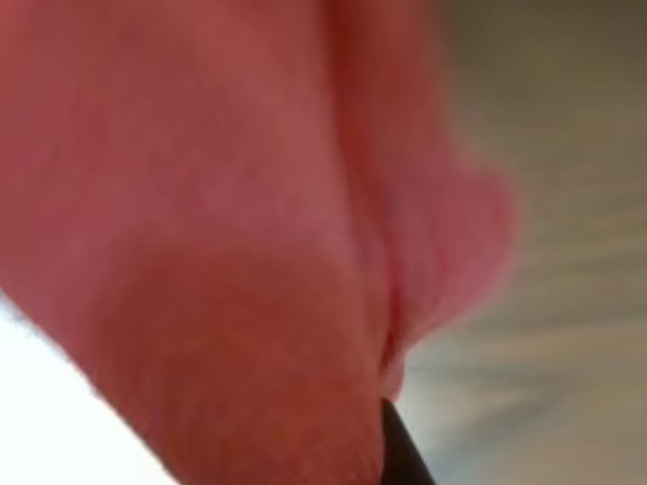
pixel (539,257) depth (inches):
6.9
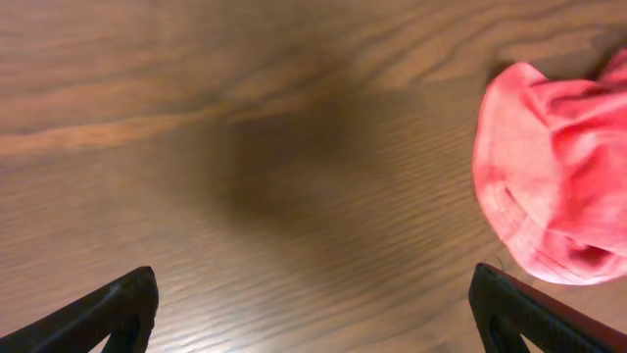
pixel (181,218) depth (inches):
7.9
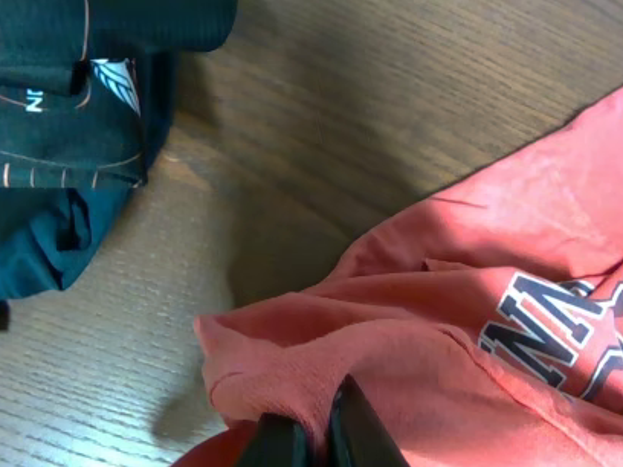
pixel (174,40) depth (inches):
5.8
